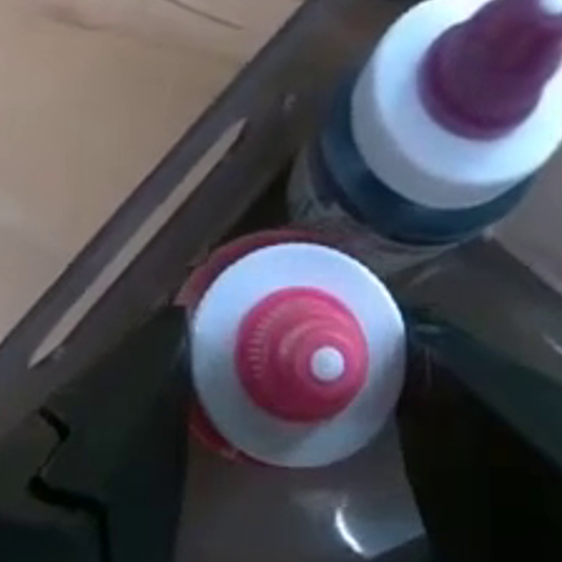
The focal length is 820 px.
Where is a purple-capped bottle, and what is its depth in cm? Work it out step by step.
Pixel: (445, 131)
Edges: (370, 58), (530, 175)
Span in the image = sqrt((530 - 370)^2 + (175 - 58)^2) = 198 px
True span ≈ 2.5 cm
Distance from the camera = focal length * true span / span in the image = 820 * 2.5 / 198 = 10.4 cm
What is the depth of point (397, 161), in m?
0.106
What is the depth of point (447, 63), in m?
0.097
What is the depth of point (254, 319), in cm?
9.5
